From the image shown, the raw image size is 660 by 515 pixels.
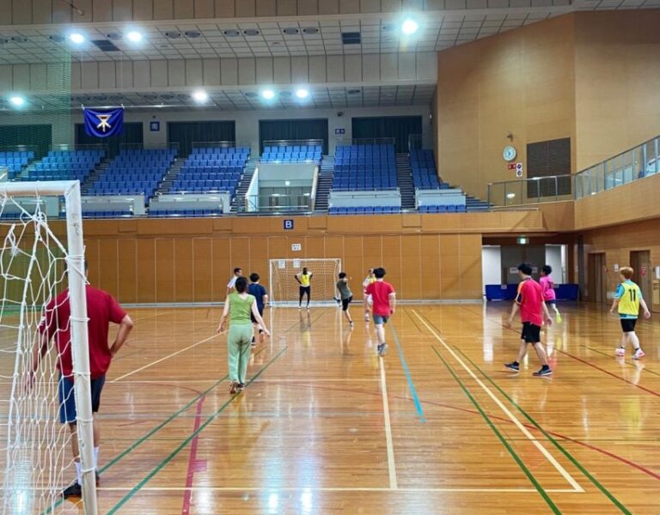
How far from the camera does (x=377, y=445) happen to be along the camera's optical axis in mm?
5867

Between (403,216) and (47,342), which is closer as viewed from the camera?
(47,342)

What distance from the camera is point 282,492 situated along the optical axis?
4703mm

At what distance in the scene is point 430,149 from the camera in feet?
115

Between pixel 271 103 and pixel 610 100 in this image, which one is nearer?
pixel 610 100

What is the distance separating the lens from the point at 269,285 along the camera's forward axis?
2789cm

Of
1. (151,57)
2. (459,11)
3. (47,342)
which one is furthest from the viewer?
(151,57)

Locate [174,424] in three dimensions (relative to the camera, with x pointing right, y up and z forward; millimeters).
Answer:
(-1787, -1915, 6781)

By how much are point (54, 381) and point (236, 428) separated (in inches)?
189

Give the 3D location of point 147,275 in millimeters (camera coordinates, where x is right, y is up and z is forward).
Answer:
(-8777, -847, 28453)

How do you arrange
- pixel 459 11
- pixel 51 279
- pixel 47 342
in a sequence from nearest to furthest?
pixel 47 342 < pixel 51 279 < pixel 459 11

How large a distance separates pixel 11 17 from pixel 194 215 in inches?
444

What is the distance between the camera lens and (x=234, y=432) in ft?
21.1

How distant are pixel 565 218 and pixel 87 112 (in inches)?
804

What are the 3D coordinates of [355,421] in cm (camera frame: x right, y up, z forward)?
(29, -189, 682)

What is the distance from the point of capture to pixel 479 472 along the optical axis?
507cm

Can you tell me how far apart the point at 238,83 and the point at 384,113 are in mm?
9907

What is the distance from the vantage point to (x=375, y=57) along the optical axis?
30.6 m

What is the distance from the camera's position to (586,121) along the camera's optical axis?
26000 millimetres

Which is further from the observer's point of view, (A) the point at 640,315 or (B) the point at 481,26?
(B) the point at 481,26

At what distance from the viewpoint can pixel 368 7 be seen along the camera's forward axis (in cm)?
2461

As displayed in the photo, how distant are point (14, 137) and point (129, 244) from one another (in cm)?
717

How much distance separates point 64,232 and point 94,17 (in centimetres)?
1118
